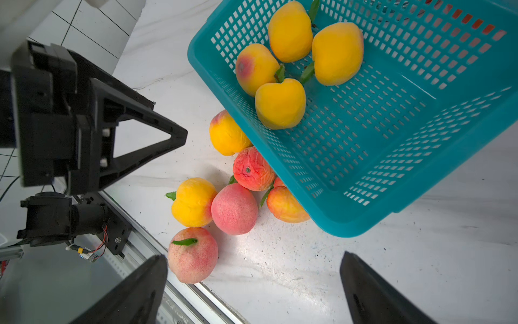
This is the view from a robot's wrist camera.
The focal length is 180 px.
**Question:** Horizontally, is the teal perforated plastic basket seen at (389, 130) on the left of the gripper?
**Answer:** no

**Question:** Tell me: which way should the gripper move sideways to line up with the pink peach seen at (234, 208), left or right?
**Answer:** left

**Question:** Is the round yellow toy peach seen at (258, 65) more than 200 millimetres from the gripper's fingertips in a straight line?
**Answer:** yes

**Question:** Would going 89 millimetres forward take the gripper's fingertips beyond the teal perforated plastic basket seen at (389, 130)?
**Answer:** no

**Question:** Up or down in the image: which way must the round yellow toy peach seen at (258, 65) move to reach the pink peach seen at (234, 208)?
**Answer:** down

